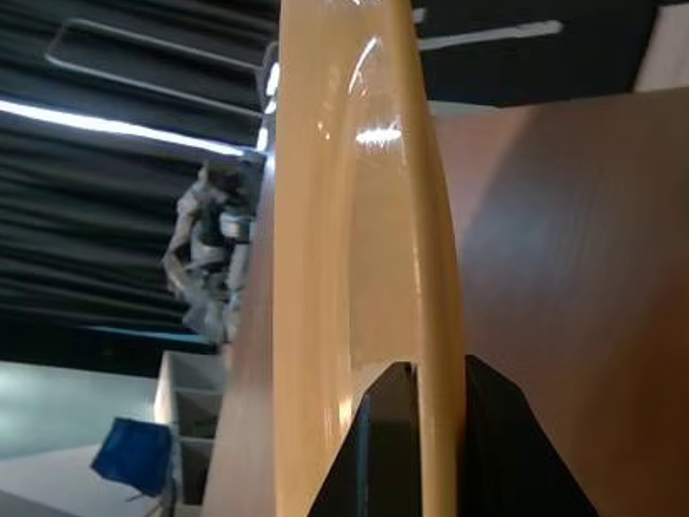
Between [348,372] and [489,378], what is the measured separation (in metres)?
0.114

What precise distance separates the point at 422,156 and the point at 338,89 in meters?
0.122

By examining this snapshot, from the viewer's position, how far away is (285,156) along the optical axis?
0.744 feet

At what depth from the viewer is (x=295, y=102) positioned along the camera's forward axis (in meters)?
0.215

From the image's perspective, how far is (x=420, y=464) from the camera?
0.074 m

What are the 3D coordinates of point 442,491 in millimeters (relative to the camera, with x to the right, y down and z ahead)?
(11, 25, 72)

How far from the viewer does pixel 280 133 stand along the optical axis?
8.88 inches

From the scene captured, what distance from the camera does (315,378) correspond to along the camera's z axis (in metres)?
0.214

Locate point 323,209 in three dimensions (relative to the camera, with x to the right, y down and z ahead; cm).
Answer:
(-0.7, -1.5, 21.4)

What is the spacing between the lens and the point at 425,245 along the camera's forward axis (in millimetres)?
80

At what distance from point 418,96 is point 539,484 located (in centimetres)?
4.6

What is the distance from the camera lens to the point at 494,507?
2.68 inches

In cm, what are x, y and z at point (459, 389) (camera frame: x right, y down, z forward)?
(1.3, 1.5, 7.8)

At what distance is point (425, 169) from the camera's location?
3.16 inches

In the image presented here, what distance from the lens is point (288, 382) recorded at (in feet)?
0.751
